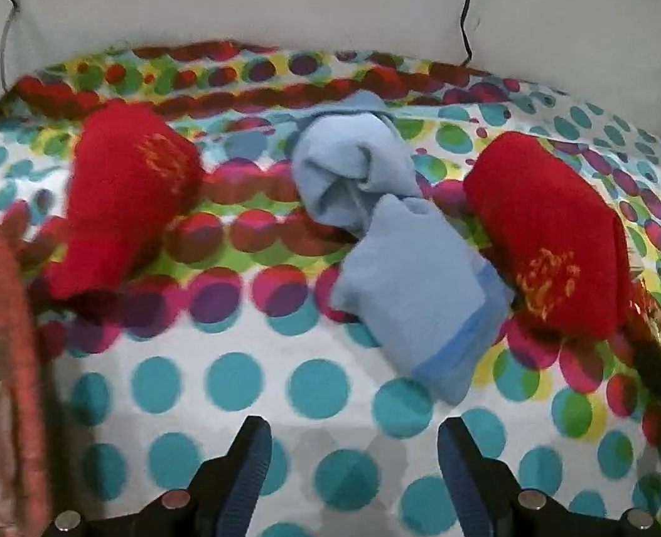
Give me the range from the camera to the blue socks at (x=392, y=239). 0.137 metres
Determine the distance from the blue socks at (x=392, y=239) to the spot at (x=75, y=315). 0.154 metres
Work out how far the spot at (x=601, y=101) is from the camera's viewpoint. 0.266 metres
